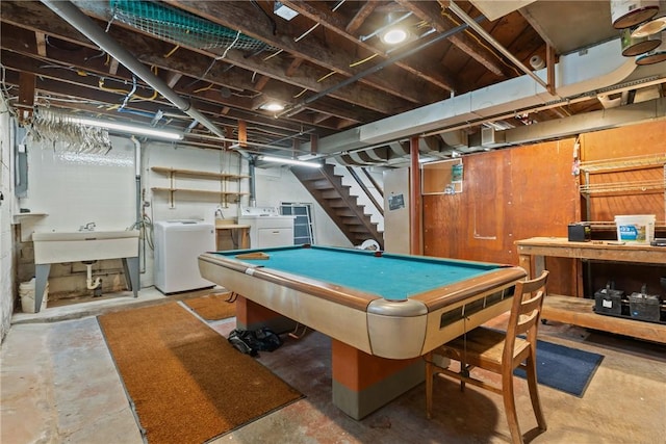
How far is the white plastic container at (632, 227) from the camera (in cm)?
276.8
